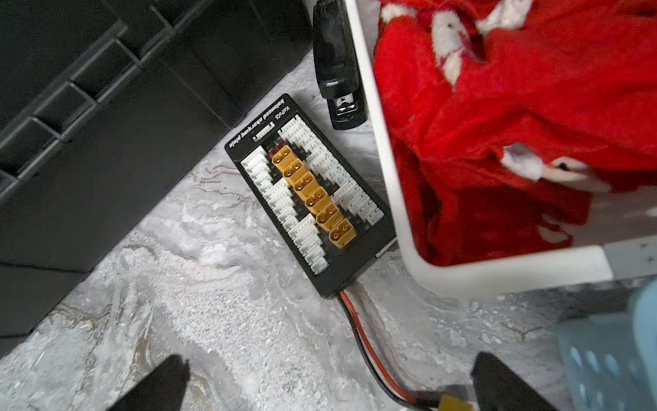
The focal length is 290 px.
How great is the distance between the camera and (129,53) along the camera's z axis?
167mm

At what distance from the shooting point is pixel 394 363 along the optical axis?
179 millimetres

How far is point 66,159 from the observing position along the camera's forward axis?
18.2cm

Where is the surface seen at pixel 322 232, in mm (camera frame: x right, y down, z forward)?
(-4, 17, 200)

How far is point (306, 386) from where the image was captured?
18.6 cm

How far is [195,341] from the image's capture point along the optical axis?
0.215 metres

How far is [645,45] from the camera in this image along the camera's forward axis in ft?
0.345

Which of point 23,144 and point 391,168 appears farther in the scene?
point 23,144

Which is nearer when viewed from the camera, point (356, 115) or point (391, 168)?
point (391, 168)

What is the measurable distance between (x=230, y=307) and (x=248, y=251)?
0.040 m

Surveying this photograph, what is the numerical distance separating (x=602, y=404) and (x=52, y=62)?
29.8 cm

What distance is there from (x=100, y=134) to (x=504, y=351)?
0.896ft

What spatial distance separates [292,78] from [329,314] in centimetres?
19.5

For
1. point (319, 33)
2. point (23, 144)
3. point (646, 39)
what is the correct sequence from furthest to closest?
point (319, 33), point (23, 144), point (646, 39)

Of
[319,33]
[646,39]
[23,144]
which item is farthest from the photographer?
[319,33]

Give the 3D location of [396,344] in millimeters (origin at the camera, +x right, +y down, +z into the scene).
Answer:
(43, 81, 181)

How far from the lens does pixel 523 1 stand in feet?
0.435

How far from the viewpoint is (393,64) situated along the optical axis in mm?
140

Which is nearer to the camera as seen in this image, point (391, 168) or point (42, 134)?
point (391, 168)

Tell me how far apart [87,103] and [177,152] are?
75mm

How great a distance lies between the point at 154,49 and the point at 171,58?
0.054 feet

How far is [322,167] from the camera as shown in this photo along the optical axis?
0.701ft

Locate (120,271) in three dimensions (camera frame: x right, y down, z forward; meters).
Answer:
(-0.178, 0.052, 0.254)
